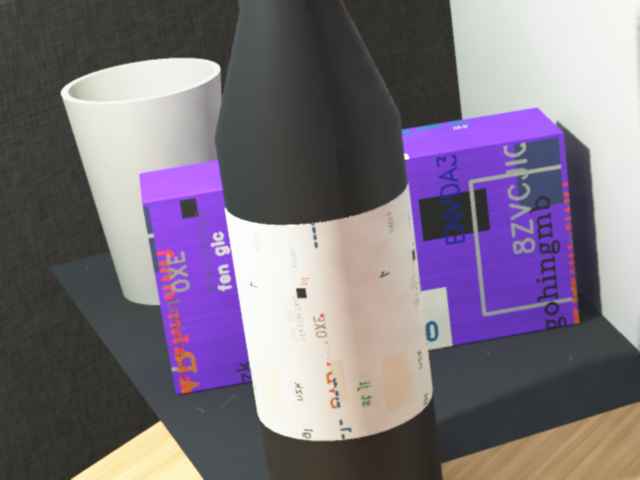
What distance separates pixel (130, 204) from the camera?
[A] 745 mm [B] 1218 mm
A
What distance separates the cup at (140, 146) from the camera?
[A] 6507 mm [B] 3139 mm [C] 730 mm [D] 1514 mm
C
What distance separates pixel (405, 178) from the camera?
[A] 130 mm [B] 521 mm [C] 260 mm
B
What distance separates pixel (551, 252) from the camera?
[A] 301 mm [B] 201 mm [C] 671 mm [D] 449 mm
C
What distance separates pixel (192, 345) from the camera?
[A] 1100 mm [B] 663 mm [C] 241 mm [D] 399 mm
B
What distance separates pixel (48, 207) from the camera?
[A] 149 mm [B] 996 mm [C] 529 mm [D] 281 mm
B
